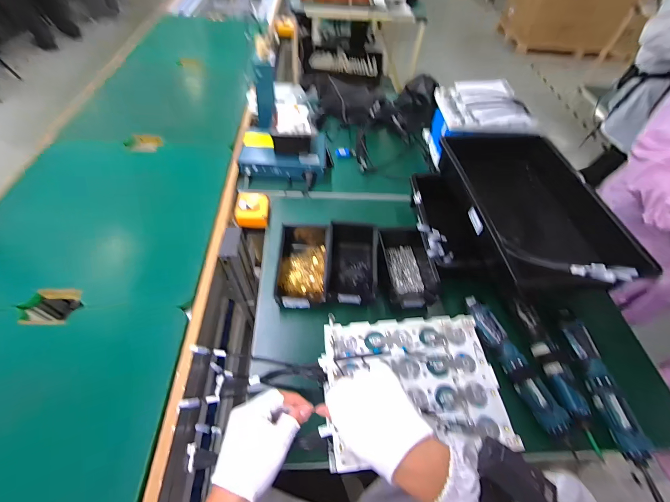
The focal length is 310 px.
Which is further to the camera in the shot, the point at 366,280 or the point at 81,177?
the point at 81,177

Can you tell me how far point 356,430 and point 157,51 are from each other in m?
1.70

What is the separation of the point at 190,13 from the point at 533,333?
200.2 cm

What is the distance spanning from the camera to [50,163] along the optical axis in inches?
29.48

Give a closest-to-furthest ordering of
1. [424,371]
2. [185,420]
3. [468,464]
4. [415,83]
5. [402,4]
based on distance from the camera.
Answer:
1. [468,464]
2. [424,371]
3. [185,420]
4. [415,83]
5. [402,4]

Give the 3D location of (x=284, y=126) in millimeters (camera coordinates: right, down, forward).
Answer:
(-136, -338, 829)

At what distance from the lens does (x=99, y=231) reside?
0.85m

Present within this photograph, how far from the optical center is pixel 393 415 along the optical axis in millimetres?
332

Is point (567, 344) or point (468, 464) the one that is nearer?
point (468, 464)

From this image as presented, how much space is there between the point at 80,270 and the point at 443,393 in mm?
919

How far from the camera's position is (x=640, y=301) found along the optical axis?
85.1 cm

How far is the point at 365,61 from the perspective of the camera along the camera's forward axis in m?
2.15

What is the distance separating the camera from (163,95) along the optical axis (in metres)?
1.47

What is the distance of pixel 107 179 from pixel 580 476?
1.56 m

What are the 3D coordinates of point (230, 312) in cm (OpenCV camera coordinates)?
(-32.4, 19.2, 95.2)

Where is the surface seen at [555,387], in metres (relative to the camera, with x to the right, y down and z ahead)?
(0.398, 0.247, 0.552)

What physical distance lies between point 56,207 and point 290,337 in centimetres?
69.3

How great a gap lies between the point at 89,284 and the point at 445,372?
903mm

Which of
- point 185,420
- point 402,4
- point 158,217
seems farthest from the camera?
point 402,4

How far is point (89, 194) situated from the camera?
32.52 inches

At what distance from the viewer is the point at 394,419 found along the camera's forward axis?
12.98 inches

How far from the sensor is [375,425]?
1.095ft

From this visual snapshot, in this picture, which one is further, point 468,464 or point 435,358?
point 435,358
